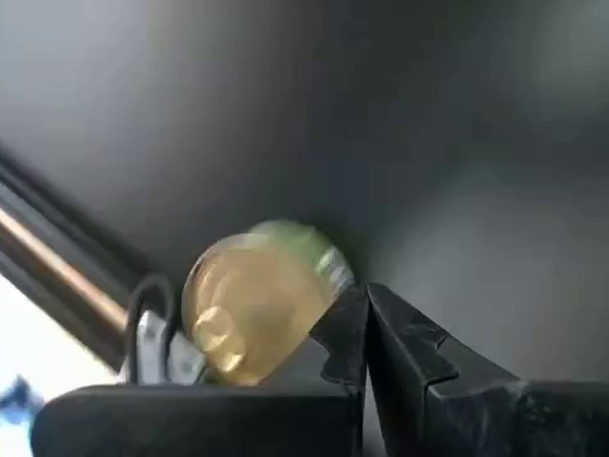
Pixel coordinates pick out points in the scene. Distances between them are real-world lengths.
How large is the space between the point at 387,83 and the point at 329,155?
0.044 meters

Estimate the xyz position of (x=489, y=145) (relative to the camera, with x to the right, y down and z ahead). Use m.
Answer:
(0.078, -0.035, 0.168)

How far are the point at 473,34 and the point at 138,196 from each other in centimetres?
21.5

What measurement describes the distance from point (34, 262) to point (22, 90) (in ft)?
0.415

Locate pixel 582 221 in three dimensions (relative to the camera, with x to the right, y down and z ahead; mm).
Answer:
(112, -3, 158)

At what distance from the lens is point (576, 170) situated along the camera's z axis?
0.508 ft

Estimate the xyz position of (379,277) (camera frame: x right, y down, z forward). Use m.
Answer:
(0.038, 0.025, 0.205)

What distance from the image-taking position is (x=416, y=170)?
0.607 ft

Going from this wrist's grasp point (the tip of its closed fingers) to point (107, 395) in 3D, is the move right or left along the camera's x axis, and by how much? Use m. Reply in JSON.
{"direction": "left", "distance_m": 0.034}

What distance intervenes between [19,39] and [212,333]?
10.03 inches

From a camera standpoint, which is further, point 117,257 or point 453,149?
point 117,257

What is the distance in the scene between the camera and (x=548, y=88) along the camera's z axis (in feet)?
0.503

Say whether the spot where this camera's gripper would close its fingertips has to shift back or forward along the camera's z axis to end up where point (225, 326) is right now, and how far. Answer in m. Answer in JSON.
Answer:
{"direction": "forward", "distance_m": 0.066}

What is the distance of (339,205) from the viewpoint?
207 millimetres

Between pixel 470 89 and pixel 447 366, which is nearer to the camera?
pixel 447 366

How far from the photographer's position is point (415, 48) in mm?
174

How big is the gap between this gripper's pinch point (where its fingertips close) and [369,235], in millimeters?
98

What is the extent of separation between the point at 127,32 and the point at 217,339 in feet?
0.611

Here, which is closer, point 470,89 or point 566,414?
point 566,414

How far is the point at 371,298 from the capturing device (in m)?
0.092

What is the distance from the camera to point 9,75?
0.989 ft

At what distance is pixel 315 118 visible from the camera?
20.2 centimetres

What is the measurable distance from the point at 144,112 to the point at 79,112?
0.190ft

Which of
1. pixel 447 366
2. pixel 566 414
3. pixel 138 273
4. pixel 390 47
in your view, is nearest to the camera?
pixel 566 414

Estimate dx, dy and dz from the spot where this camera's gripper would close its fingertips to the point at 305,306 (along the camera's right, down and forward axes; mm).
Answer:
(-17, 12, 60)

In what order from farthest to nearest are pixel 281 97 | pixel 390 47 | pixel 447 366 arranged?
pixel 281 97 → pixel 390 47 → pixel 447 366

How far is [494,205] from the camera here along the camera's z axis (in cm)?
17.2
